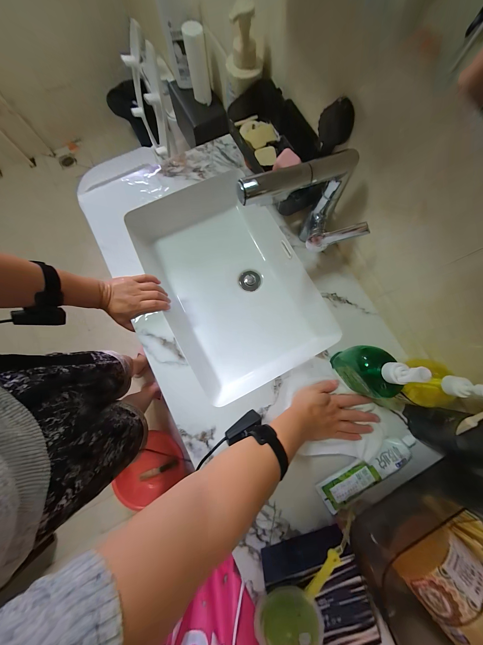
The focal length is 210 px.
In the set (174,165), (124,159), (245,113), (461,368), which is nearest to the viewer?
(461,368)

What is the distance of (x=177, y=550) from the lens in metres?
0.188

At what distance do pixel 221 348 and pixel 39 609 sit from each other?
0.460 metres

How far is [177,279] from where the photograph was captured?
0.604m

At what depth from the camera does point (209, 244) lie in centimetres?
61.3

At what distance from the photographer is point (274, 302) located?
0.571 meters

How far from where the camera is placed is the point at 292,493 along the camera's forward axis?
0.401m

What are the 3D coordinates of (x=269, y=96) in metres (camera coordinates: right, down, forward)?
(0.056, -0.456, 0.419)

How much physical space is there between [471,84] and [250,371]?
765mm

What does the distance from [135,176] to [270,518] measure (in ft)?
2.707

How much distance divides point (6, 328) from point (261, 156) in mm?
1474

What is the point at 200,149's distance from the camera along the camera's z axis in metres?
0.539

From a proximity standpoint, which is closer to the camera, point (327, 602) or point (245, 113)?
point (327, 602)

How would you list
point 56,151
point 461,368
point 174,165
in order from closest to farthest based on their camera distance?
point 461,368 → point 174,165 → point 56,151

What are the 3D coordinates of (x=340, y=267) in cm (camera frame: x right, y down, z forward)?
(23.4, -13.0, 48.8)

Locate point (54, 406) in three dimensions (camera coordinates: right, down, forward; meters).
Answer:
(-0.325, 0.145, 0.360)

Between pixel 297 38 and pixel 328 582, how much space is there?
3.577ft

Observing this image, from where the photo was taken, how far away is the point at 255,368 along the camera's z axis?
53.2 cm

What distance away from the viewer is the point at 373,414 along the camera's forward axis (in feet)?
1.349

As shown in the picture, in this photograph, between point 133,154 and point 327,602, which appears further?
point 133,154

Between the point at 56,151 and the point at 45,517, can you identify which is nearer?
the point at 45,517

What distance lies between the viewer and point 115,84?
1115 millimetres

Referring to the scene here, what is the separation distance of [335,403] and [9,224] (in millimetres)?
2345
